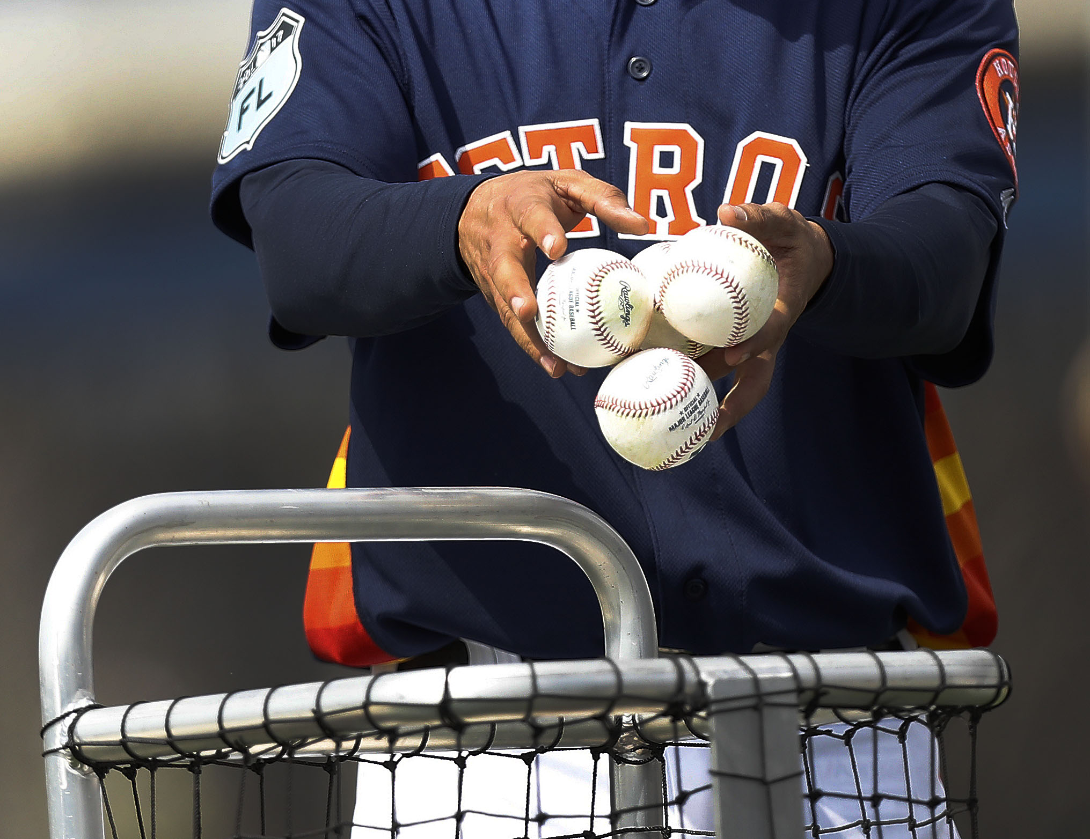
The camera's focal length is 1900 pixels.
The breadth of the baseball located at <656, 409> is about 7.3 centimetres.
